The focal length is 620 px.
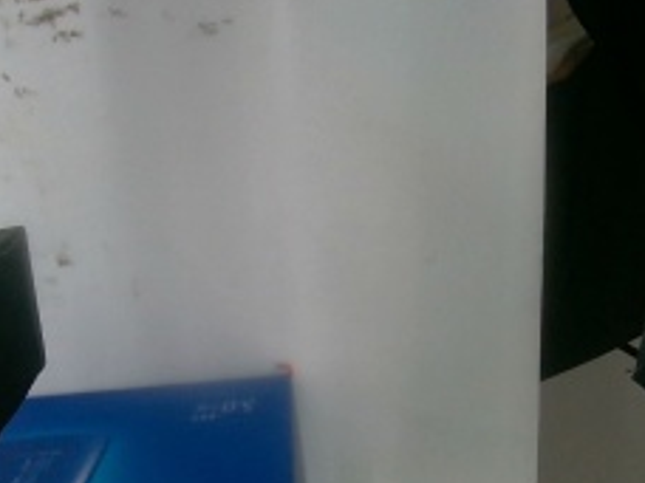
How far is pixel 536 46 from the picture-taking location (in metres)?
0.305

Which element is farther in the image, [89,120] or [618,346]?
[618,346]

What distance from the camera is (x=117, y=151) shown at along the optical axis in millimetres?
305

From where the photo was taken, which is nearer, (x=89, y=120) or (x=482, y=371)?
(x=89, y=120)

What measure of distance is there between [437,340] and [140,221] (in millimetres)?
176

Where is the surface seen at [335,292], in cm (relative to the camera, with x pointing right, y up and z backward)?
(0.6, -2.8, -33.8)

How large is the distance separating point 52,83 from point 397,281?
205 millimetres

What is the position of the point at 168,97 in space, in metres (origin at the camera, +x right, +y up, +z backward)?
(-0.077, 0.072, -0.298)

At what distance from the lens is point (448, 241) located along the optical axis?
33.4cm

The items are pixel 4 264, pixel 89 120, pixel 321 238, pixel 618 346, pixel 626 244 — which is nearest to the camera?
pixel 4 264

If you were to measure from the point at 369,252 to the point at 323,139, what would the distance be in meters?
0.066

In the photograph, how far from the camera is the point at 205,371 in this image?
1.142 ft

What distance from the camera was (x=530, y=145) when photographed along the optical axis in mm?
320

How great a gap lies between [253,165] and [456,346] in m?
0.154

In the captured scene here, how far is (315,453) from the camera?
1.217 feet

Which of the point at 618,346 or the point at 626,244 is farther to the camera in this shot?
the point at 618,346

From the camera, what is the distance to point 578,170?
1.612ft

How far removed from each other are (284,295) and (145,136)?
11.2cm

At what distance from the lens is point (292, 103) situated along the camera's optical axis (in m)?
0.304

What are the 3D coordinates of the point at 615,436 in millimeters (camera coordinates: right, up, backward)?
(557, -373, -1220)

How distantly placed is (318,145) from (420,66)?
0.063 m

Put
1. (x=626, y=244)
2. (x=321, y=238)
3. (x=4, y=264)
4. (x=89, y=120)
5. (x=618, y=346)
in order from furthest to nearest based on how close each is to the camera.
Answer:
1. (x=618, y=346)
2. (x=626, y=244)
3. (x=321, y=238)
4. (x=89, y=120)
5. (x=4, y=264)

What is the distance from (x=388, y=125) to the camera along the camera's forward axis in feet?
1.022
